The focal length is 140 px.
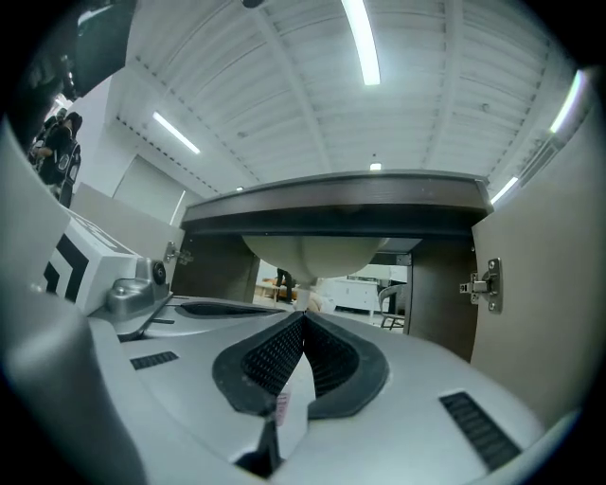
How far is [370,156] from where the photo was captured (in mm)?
2243

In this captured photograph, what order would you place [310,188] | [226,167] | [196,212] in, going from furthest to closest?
1. [226,167]
2. [196,212]
3. [310,188]

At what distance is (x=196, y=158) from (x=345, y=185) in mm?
4147

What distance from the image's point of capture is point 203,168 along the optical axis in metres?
3.023

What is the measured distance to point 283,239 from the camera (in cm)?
32.3

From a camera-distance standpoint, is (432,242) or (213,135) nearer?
(432,242)

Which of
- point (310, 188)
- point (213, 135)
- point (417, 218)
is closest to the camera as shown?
point (417, 218)

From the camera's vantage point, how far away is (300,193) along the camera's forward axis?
0.774ft

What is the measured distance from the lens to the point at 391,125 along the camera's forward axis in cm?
158.0

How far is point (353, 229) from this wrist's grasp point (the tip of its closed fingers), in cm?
14.5

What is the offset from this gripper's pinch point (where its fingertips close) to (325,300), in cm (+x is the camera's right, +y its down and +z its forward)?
(27.1, 69.9, 164.5)

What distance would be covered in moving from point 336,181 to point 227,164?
3654 mm

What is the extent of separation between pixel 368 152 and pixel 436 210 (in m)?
2.713

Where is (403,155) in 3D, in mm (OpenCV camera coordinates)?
(1769, -1546, 2020)

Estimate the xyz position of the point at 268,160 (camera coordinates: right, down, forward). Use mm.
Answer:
(-763, -1720, 2718)

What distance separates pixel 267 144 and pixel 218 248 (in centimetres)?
258.9

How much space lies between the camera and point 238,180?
3472mm

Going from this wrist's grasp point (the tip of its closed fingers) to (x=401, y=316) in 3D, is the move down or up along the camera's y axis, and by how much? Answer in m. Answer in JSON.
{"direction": "down", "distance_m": 0.511}

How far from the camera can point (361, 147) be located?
2107mm

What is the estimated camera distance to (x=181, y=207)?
327.5 centimetres

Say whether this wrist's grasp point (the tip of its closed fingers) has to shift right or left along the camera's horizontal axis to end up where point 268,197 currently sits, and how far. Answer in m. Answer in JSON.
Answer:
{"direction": "left", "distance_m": 0.062}

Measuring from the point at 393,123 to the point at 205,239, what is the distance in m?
2.644

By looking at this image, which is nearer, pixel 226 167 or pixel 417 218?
pixel 417 218

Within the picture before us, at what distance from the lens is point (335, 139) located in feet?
6.781

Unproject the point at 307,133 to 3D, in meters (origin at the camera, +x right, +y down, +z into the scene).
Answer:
(0.042, -1.803, 2.022)

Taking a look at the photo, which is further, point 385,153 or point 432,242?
point 385,153

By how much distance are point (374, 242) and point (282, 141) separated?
269.4 centimetres
